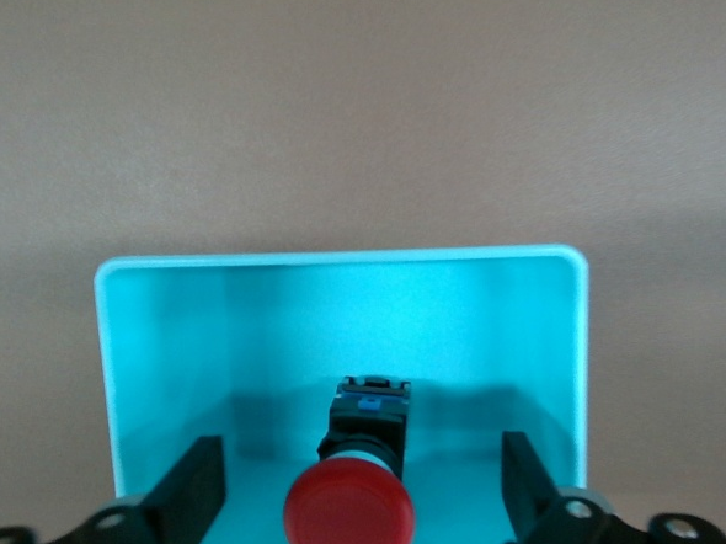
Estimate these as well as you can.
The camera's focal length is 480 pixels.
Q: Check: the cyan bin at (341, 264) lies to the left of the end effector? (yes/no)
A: Yes.
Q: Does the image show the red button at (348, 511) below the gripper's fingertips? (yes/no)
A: Yes.
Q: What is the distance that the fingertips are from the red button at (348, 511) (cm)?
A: It measures 3 centimeters.
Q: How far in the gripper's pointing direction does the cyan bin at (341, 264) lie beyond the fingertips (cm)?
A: Estimated 5 centimeters.
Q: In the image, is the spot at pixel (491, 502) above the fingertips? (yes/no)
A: No.
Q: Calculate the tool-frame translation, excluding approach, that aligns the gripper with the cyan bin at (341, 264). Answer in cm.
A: Move the gripper 1 centimeter left and 6 centimeters up.
